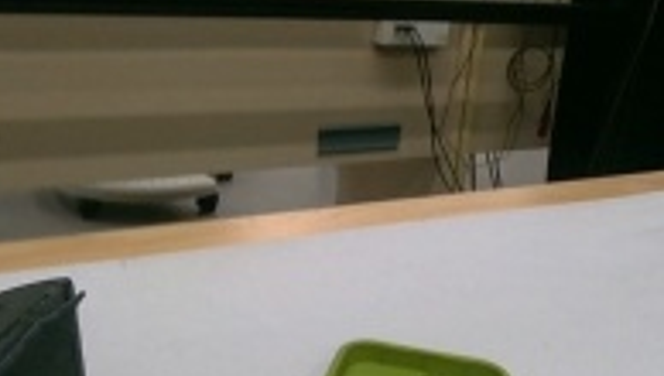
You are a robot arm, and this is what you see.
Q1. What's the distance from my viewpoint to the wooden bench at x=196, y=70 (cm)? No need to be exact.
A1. Looks like 148 cm.

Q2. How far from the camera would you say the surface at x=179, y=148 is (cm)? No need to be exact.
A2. The depth is 152 cm.

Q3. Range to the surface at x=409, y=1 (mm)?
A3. The camera is 1277 mm from the surface at x=409, y=1.

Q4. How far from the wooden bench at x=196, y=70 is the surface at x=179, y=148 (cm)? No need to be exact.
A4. approx 16 cm

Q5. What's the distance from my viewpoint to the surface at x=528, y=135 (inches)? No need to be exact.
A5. Approximately 73 in.

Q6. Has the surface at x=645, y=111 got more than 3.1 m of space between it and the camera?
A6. no

